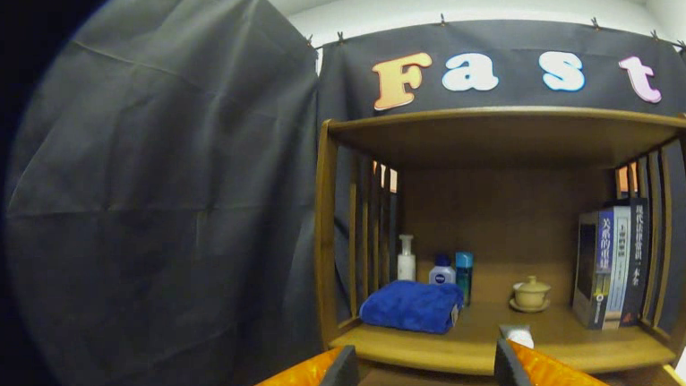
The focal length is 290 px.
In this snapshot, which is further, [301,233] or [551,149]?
[301,233]

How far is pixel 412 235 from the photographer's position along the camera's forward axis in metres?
0.772

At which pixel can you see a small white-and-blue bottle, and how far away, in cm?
[441,271], 65.0 cm

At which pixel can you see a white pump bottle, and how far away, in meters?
(407, 258), 0.694 meters

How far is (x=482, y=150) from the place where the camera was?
20.91 inches

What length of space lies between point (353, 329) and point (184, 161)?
60.1 centimetres

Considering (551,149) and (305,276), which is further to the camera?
(305,276)

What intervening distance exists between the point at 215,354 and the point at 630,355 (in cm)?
91.8

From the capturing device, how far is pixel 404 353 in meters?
0.379

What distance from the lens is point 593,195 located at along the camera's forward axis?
1.736 ft

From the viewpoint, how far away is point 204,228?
0.699 m

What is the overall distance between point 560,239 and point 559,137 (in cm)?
34.7

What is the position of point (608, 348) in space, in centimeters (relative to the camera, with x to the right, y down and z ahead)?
(41.0, 28.4, 25.8)

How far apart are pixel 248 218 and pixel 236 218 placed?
0.158ft

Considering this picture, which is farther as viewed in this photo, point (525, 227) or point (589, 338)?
point (525, 227)

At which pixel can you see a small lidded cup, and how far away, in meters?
(531, 292), 0.508 meters

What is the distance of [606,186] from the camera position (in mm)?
510

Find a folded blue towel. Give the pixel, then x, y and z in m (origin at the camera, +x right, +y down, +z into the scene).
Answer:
[413,307], at (0.116, 0.231, 0.468)

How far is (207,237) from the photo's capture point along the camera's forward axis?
70.0 centimetres

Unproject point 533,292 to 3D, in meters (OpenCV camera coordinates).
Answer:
(0.406, 0.246, 0.505)

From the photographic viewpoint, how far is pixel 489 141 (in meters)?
0.471
